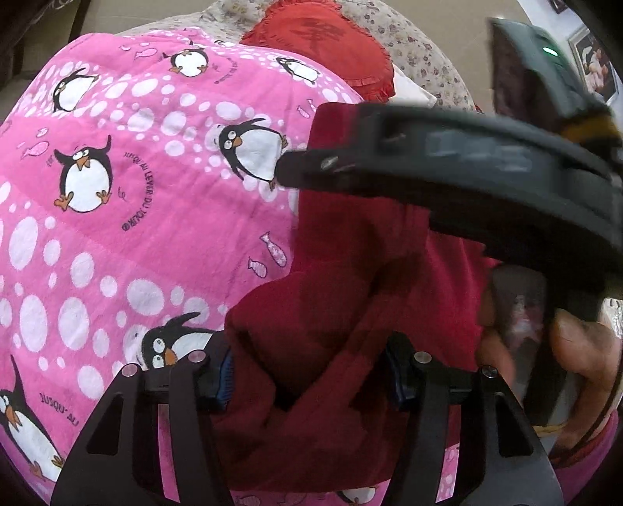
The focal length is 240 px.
farther object (the spot at column 241, row 154 | the spot at column 401, row 261) ... The spot at column 241, row 154
measured depth of the spot at column 271, row 239 ... 15.1cm
sensor-to-spot at column 171, row 261 distance ... 10.5cm
